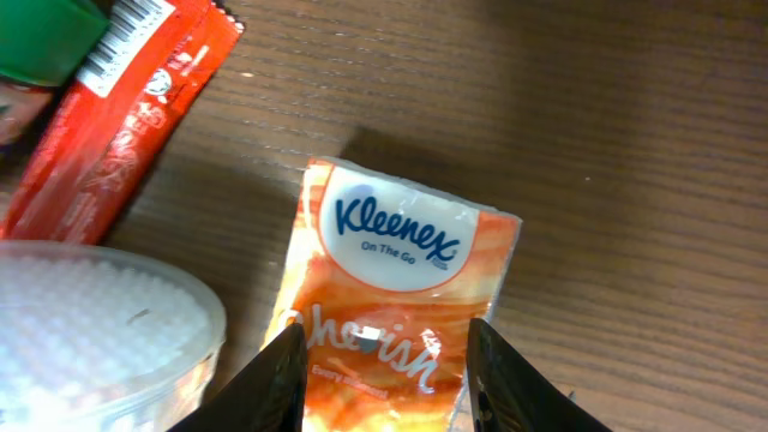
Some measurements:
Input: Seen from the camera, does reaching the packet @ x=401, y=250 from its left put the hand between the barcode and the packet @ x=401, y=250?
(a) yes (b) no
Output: a
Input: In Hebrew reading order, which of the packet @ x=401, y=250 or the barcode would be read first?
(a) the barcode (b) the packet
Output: b
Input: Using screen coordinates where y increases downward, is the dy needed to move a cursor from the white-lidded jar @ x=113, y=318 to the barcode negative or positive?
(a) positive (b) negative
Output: b
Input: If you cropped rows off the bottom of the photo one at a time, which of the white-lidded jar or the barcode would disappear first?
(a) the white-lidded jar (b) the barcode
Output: a
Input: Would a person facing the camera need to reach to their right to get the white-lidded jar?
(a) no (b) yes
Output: b
